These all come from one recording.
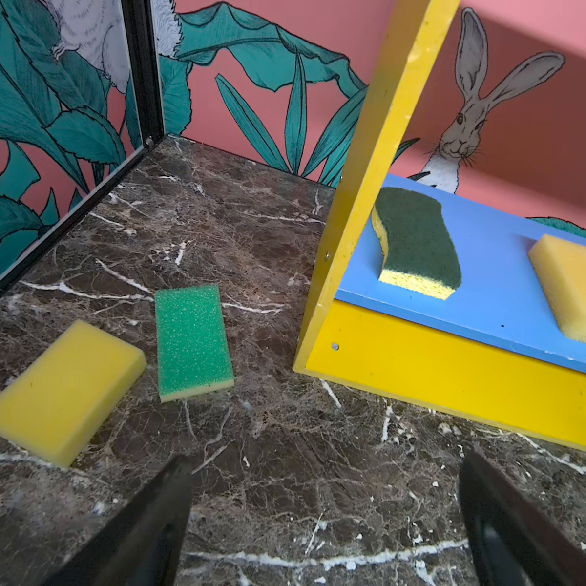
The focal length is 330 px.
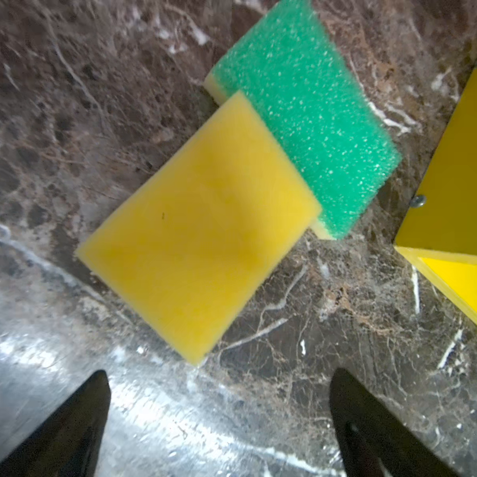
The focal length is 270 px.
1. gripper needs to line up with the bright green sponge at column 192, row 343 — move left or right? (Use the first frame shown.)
left
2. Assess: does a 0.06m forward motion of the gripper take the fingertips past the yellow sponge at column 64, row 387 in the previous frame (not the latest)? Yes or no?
no
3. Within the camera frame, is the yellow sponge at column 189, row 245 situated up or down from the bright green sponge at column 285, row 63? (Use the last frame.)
down
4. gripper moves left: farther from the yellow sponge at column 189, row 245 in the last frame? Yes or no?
no
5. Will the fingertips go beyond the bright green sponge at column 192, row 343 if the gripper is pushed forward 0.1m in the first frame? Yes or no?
no
